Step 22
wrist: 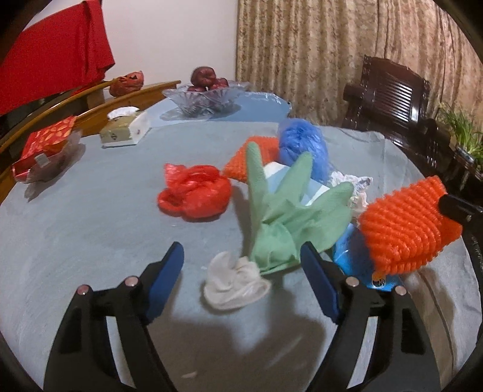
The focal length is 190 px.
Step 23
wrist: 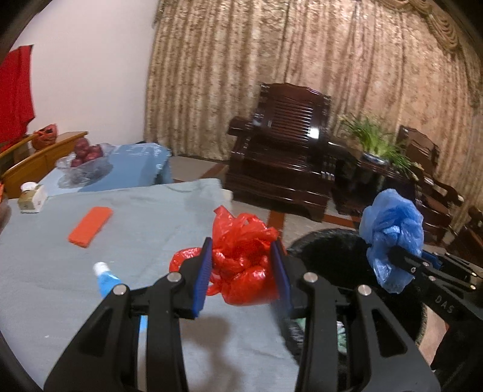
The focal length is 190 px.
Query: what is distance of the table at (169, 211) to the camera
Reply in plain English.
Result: 0.416 m or so.
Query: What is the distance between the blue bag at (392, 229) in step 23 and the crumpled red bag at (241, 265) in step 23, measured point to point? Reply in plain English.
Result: Straight line: 0.152 m.
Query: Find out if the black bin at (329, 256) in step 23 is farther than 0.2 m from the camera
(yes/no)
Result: yes
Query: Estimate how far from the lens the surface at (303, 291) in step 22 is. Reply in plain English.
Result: The depth is 0.134 m.
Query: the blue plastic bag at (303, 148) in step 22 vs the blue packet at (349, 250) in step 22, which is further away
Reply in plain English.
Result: Looks like the blue plastic bag.
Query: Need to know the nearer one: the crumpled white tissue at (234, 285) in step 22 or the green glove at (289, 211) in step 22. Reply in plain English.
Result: The crumpled white tissue sits closer.
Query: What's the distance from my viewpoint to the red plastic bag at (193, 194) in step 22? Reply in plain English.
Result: It's about 0.182 m away.
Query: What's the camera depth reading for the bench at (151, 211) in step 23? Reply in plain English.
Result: I'd say 0.402 m.
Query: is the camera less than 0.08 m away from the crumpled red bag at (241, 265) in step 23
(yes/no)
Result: no
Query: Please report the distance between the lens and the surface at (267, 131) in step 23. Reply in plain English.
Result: Somewhere near 1.699 m.
